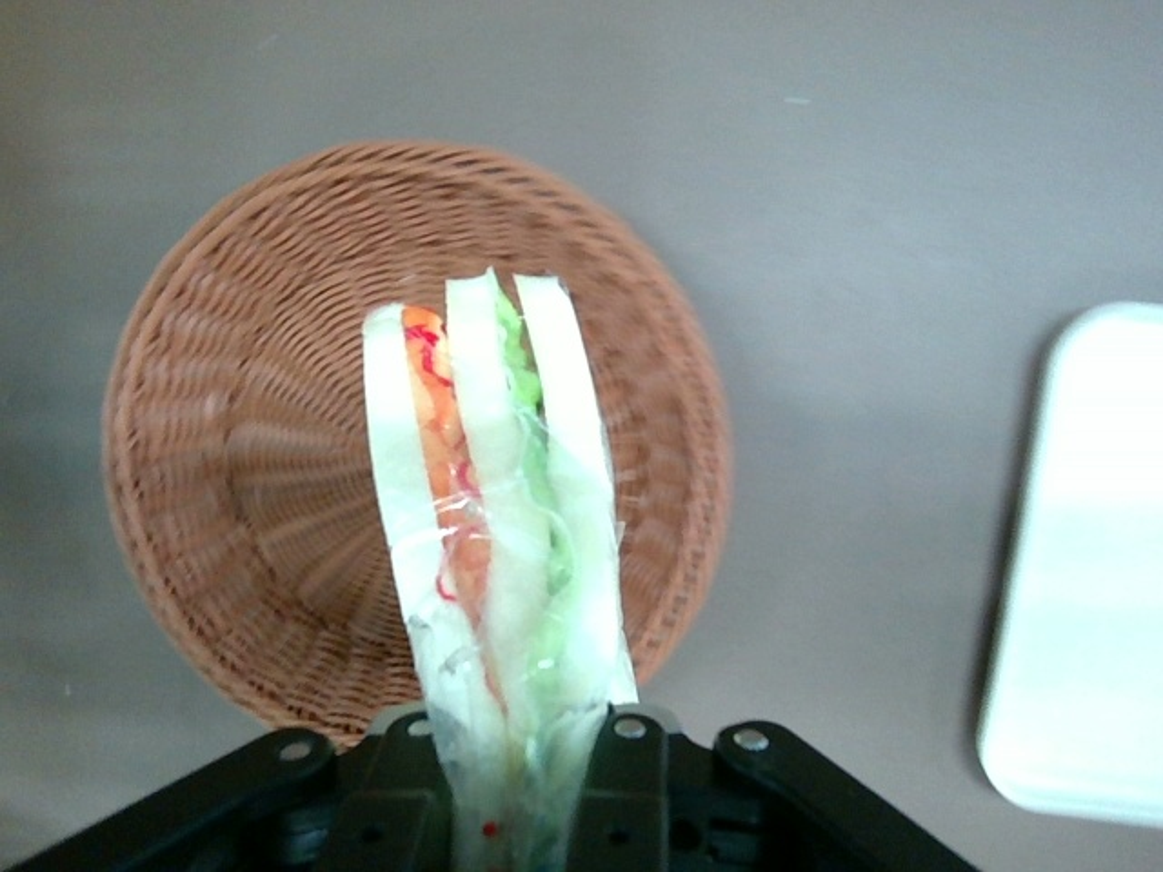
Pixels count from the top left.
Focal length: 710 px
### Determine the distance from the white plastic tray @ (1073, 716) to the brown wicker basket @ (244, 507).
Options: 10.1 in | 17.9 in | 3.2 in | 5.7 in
17.9 in

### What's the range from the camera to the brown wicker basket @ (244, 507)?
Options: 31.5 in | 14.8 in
14.8 in

